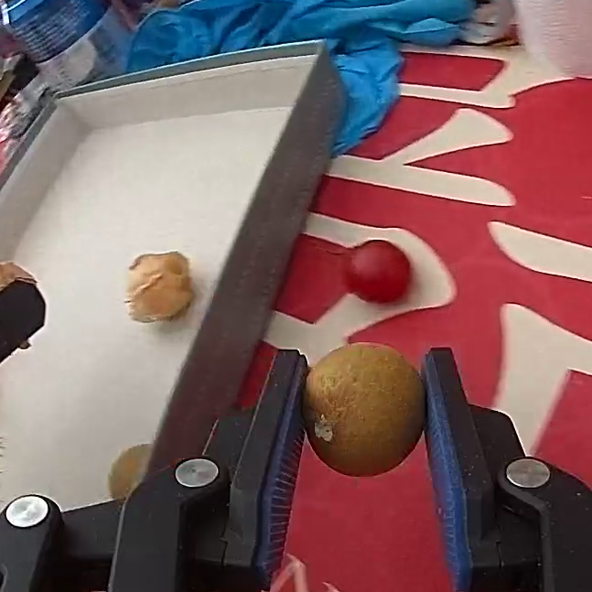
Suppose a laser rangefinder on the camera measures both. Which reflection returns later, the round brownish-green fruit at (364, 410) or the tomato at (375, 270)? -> the tomato
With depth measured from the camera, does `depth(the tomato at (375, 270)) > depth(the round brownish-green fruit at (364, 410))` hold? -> yes
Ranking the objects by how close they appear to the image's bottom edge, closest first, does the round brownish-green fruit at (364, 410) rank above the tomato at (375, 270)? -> yes
